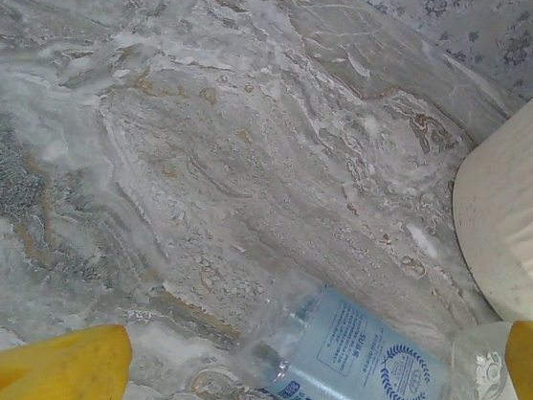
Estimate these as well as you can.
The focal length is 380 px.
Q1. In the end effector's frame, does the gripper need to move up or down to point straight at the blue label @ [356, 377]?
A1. down

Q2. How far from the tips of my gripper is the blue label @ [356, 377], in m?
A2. 0.095 meters

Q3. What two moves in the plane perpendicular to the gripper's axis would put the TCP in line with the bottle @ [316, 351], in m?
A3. 0.001 meters to the right; 0.064 meters down

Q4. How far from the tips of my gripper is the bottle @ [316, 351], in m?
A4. 0.086 meters

